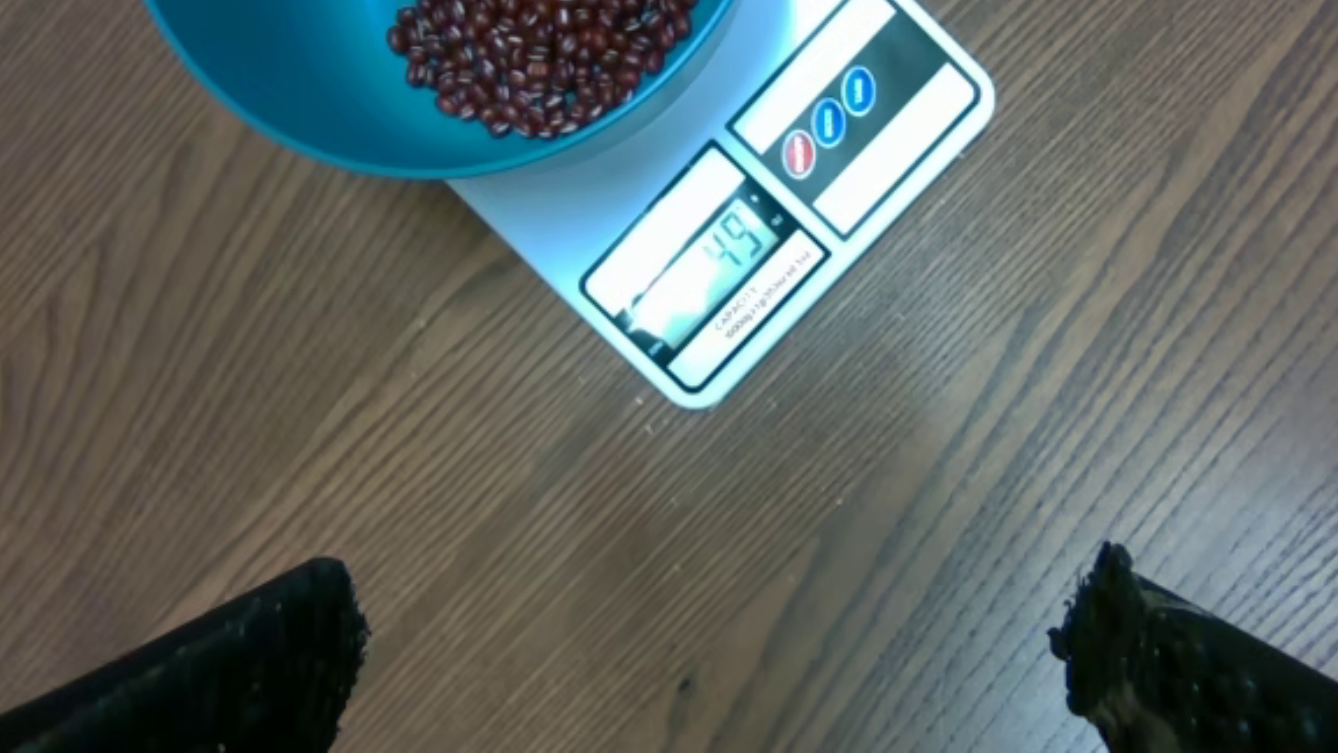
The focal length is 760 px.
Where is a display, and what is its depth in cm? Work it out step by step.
Location: (735, 242)
Edges: (647, 334), (758, 219)
Apparent size = √((758 - 647)² + (334 - 219)²) = 160 px
Physical size ≈ 5.4 cm
Depth = focal length × physical size / apparent size = 760 × 5.4 / 160 = 25.6 cm
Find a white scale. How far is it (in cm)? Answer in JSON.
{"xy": [693, 226], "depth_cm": 25.4}
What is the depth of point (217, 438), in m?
0.29
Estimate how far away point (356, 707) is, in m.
0.28
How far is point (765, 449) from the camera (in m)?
0.27
